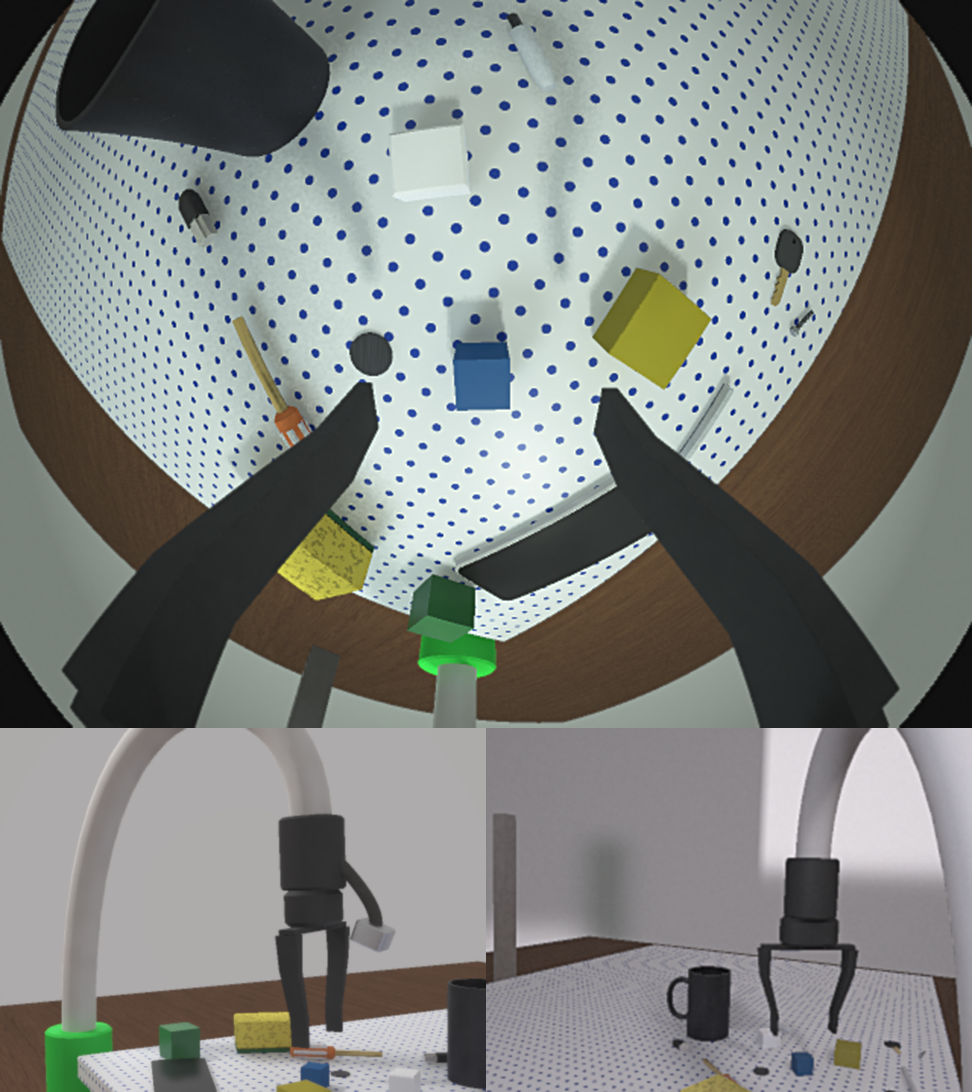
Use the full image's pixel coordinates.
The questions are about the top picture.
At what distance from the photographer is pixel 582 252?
0.148 metres

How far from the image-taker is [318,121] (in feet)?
0.402

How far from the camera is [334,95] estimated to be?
11.8 cm

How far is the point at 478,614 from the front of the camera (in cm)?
25.8

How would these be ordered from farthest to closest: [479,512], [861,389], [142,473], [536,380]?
[142,473] → [861,389] → [479,512] → [536,380]

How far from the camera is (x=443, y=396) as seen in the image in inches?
6.87

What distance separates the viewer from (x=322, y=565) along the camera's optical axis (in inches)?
6.82

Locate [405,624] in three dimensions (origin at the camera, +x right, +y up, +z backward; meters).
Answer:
(-0.465, -1.498, -1.520)

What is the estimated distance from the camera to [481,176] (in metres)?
0.136

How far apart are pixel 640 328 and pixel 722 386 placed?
88mm

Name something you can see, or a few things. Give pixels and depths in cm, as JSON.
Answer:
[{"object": "block", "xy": [482, 376], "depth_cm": 14.5}, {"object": "plug", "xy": [531, 54], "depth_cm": 10.5}, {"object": "hex key", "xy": [707, 421], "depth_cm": 17.5}, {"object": "coin", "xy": [371, 354], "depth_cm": 16.4}, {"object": "screwdriver", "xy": [284, 415], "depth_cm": 16.4}, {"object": "phone", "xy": [556, 545], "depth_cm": 20.7}]

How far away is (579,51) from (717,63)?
0.279ft

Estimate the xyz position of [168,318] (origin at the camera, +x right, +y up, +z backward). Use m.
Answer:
(-0.209, 0.031, -0.156)

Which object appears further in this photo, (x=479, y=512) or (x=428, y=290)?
(x=479, y=512)

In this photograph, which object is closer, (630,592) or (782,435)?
(782,435)

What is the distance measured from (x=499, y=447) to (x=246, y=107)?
0.204 m

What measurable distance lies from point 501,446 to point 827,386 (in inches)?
68.01

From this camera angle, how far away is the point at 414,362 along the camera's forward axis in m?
0.168
